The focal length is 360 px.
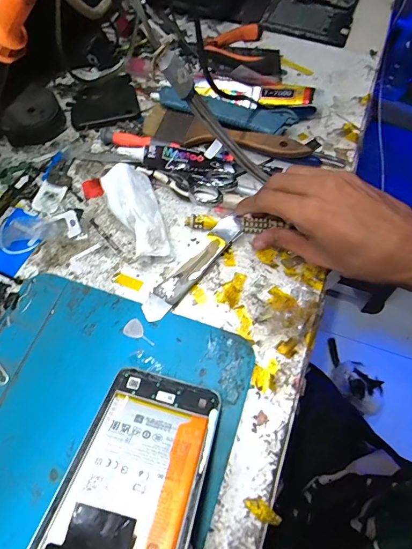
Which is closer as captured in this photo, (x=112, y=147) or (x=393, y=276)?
(x=393, y=276)

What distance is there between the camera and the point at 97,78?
1.411ft

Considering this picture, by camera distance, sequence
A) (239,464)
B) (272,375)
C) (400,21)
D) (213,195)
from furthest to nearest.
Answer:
1. (400,21)
2. (213,195)
3. (272,375)
4. (239,464)

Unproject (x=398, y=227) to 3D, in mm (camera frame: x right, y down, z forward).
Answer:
(130, -32, 243)

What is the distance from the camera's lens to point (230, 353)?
27.5 cm

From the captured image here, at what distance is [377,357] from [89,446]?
1.142 meters

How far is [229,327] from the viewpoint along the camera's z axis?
0.940 feet

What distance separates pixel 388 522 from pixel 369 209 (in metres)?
0.290

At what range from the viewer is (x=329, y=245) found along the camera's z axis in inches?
9.97

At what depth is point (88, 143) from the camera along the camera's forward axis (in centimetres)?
37.5

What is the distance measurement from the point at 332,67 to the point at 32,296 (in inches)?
17.21

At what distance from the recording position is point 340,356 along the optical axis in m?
1.163

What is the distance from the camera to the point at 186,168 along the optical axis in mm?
346

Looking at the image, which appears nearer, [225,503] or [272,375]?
[225,503]

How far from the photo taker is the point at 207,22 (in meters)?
0.484

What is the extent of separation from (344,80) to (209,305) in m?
0.343

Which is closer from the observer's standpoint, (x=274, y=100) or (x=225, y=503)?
(x=225, y=503)

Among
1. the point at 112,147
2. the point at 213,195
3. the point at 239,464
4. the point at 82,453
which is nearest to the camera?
the point at 82,453

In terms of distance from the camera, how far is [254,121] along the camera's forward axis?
364 mm

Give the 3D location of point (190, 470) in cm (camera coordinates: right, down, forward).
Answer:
(-0.9, 11.8, 21.5)

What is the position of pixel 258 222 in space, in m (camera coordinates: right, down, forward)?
(0.047, -0.046, 0.319)

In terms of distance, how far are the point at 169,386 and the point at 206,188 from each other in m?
0.176

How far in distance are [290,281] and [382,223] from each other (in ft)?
0.292
